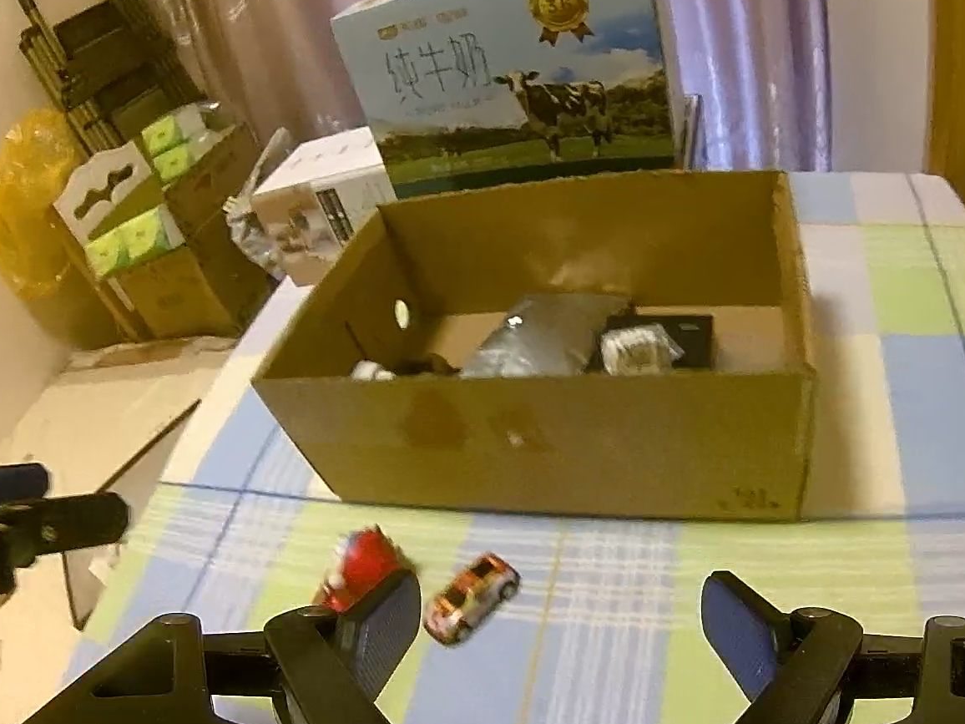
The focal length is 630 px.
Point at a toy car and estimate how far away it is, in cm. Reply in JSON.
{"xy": [490, 579], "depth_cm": 37.1}
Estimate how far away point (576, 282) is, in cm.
52.2
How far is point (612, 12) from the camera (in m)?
0.395
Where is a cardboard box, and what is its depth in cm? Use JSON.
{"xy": [328, 188], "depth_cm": 57.8}
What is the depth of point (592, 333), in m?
0.456
